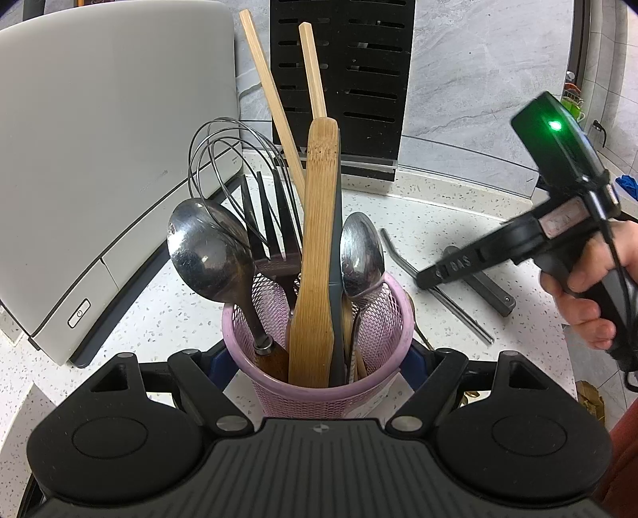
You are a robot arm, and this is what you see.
Length of the straight line joining the spot at (x=207, y=255) and the spot at pixel (x=82, y=163)?
Approximately 163 mm
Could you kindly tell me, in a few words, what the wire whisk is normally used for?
Beating or mixing ingredients
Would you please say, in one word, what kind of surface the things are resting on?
Countertop
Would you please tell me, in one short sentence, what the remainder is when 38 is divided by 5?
The remainder is 3.
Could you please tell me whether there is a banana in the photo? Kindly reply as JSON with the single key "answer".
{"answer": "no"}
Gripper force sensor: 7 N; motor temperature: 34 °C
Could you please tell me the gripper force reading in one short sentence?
The gripper force reading is 7 N.
